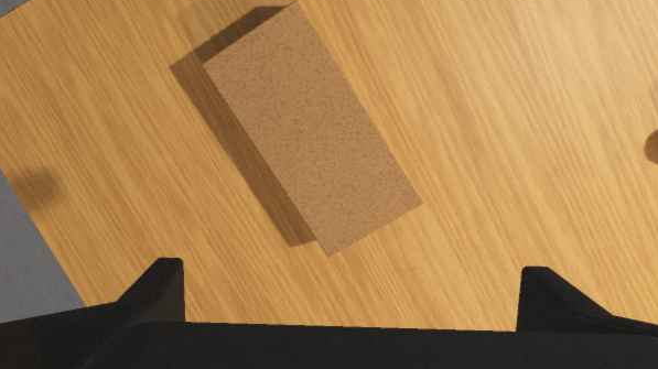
the box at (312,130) horizontal offset from tool tip (cm) ... 0.8 to the left
fingertip line-up move for the point at (303,14) (cm) ... 1.4 to the left, 8.6 up
the point at (245,79) horizontal side vs hand ... left
Gripper-view vertical move to the point at (245,79) ... up
forward reach from the jaw tips to the box (cm) ... 22.0
